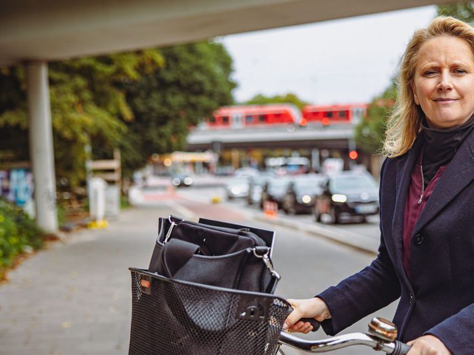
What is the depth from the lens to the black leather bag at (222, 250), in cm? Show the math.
Opposite edges: (151, 254), (280, 277)
Actual size parallel to the image plane: about 32.0 cm
Size in pixels = sqrt((280 - 151)^2 + (277 - 254)^2) = 131 px
Focal length: about 710 px
Distance = focal length * actual size / size in pixels = 710 * 32.0 / 131 = 173.4 cm
